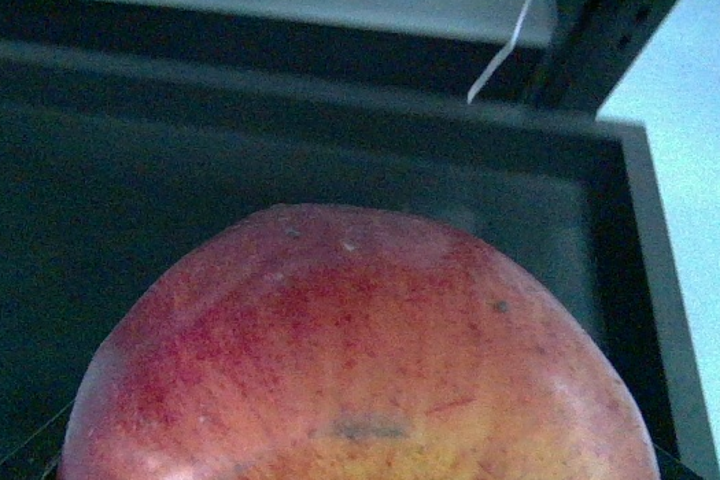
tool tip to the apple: 4.7 cm
